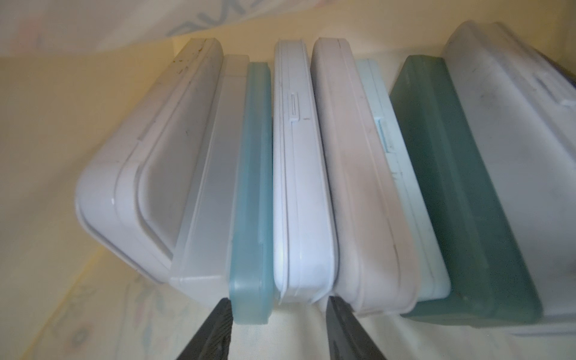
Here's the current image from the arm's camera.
[request] Is 100 millimetres more than the distance from the fingertips to the teal pencil case seen at (253, 187)? (yes/no)
[reply] yes
